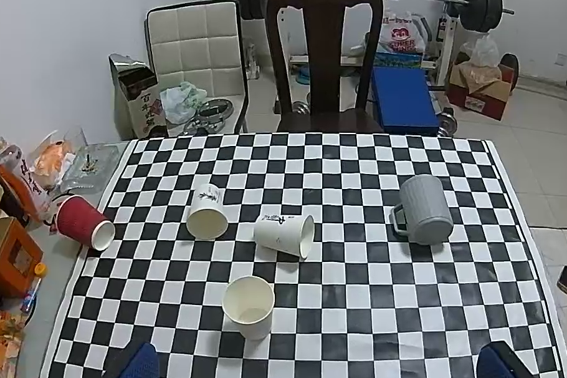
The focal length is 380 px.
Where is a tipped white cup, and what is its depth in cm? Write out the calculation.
Pixel: (286, 234)
Edges: (255, 222), (313, 239)
Span in pixels = √((313 − 255)² + (239 − 222)²) = 60 px
Actual span ≈ 10.2 cm
Depth = focal length × actual span / span in pixels = 380 × 10.2 / 60 = 64.6 cm
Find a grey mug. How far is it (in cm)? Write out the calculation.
Pixel: (422, 208)
Edges: (408, 179), (428, 245)
Span in pixels = √((428 − 408)² + (245 − 179)²) = 69 px
Actual span ≈ 12.4 cm
Depth = focal length × actual span / span in pixels = 380 × 12.4 / 69 = 68.3 cm
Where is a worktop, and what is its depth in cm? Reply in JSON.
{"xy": [382, 370], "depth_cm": 51.9}
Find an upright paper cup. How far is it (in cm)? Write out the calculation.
Pixel: (249, 305)
Edges: (222, 306), (273, 311)
Span in pixels = √((273 − 222)² + (311 − 306)²) = 51 px
Actual span ≈ 7.4 cm
Depth = focal length × actual span / span in pixels = 380 × 7.4 / 51 = 55.1 cm
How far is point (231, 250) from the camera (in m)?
0.65
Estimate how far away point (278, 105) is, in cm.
206.0
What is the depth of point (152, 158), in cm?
79.5
